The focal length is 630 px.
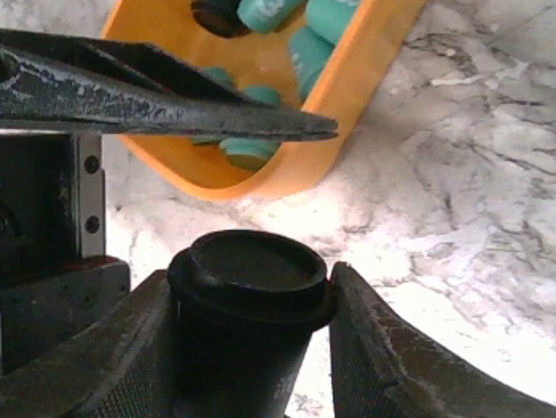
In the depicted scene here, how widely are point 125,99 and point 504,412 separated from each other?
0.11 meters

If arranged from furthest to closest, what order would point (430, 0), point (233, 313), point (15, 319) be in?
point (430, 0)
point (15, 319)
point (233, 313)

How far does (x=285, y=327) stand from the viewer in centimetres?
12.3

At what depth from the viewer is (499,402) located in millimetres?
72

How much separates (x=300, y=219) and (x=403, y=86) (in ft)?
0.30

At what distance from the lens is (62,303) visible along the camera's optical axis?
7.54 inches

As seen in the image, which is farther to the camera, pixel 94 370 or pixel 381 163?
pixel 381 163

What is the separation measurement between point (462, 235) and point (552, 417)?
24.8 centimetres

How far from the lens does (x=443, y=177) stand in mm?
314

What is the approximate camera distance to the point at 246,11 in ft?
1.20

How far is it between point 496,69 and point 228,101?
184mm

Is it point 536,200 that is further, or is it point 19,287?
point 536,200

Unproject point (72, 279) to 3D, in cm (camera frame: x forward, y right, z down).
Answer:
(19.4, -6.4, 2.2)

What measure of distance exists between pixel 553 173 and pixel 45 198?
0.22 metres

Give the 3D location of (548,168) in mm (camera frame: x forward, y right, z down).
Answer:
(287, 124, -19)

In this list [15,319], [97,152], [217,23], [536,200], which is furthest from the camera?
[217,23]

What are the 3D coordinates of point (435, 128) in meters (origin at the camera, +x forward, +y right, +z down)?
(0.321, 0.080, -0.041)

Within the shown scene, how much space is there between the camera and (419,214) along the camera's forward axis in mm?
318

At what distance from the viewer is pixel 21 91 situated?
14.1cm

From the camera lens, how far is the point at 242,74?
1.287 ft

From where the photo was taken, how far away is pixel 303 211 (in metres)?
0.36

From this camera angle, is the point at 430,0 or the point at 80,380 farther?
the point at 430,0

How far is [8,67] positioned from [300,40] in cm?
21.8
